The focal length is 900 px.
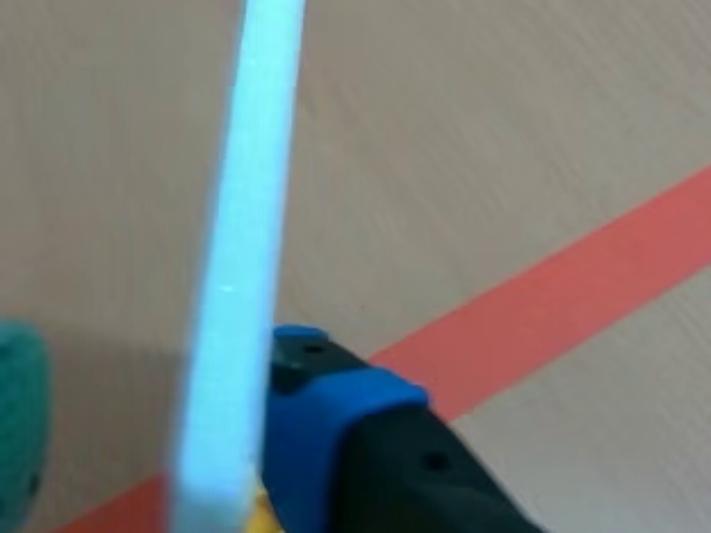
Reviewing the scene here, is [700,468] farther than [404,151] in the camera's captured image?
No

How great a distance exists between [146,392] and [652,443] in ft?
0.357

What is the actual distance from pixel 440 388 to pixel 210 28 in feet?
0.370

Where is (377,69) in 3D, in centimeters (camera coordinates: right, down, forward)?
(0.5, -5.1, 23.9)

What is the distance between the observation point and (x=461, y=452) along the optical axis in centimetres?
9.4

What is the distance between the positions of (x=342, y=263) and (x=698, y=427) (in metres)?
0.085

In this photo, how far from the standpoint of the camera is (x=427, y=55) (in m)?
0.244

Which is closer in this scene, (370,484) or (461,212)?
(370,484)

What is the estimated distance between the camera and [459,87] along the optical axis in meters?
0.240

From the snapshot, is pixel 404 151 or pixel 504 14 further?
pixel 504 14

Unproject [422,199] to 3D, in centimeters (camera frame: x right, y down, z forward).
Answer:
(1.5, -1.6, 22.0)

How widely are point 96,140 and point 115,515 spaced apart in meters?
0.092

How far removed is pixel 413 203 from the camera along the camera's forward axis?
0.718 feet

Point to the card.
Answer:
(242, 228)

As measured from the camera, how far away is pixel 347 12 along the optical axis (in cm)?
24.7

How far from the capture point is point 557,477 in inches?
7.48

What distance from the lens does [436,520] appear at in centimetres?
8.1

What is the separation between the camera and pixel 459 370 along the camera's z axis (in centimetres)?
19.8
